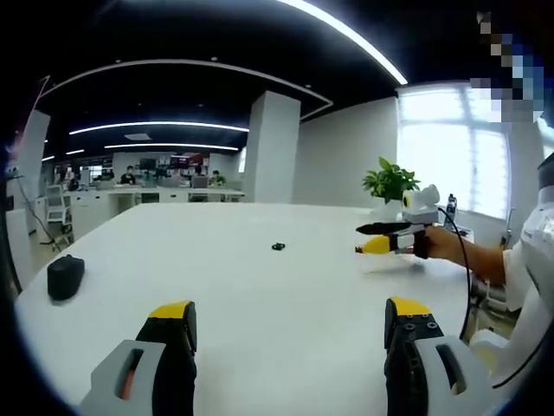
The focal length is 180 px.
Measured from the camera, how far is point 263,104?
266.5 cm

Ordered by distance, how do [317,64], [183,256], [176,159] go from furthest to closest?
[176,159]
[317,64]
[183,256]

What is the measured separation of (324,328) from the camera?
14.8 centimetres

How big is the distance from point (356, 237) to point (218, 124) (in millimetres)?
4681

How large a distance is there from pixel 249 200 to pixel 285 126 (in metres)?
1.41

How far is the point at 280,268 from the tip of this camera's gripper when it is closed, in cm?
15.6

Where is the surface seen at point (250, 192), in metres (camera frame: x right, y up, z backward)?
(-0.570, 0.428, -2.980)

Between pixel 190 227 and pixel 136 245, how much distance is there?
186 mm

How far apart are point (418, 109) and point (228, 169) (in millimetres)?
5150

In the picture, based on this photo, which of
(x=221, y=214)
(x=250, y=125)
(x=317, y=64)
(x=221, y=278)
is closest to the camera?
(x=221, y=278)

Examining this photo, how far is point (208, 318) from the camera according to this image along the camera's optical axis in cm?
14.4

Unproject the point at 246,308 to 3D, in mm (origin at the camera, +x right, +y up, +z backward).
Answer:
(-40, -92, -170)

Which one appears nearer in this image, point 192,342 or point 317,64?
point 192,342

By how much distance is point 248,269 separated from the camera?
0.866 feet

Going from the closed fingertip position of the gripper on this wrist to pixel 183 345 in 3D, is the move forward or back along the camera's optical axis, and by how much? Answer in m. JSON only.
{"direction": "back", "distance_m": 0.068}

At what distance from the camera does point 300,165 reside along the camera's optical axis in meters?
4.01

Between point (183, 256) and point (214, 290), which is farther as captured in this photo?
point (183, 256)

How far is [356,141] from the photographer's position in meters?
2.72

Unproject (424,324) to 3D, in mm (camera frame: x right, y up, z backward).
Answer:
(70, -53, -60)

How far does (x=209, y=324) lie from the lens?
5.39 inches

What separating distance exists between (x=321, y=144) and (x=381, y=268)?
11.694ft

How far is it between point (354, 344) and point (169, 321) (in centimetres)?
14.1

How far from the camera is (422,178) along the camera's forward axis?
1894 millimetres

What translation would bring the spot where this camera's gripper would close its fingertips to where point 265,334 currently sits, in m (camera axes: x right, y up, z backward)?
(-0.015, -0.049, -0.011)

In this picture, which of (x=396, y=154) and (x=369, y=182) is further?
(x=396, y=154)

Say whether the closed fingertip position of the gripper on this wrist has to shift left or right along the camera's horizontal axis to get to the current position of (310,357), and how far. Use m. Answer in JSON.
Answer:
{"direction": "right", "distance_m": 0.022}

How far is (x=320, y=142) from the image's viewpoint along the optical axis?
136.04 inches
